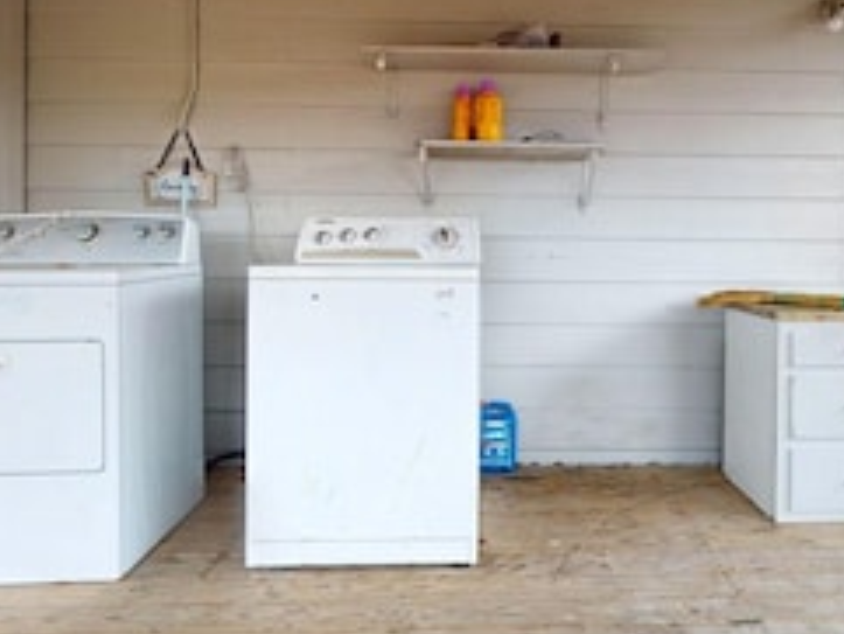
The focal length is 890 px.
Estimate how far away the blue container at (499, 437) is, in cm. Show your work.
Edges: (499, 399), (498, 474)
True size ≈ 30.6 cm
Size in pixels = √((499 − 498)² + (474 − 399)²) = 75 px
Depth = focal length × true size / size in pixels = 890 × 30.6 / 75 = 363.1 cm
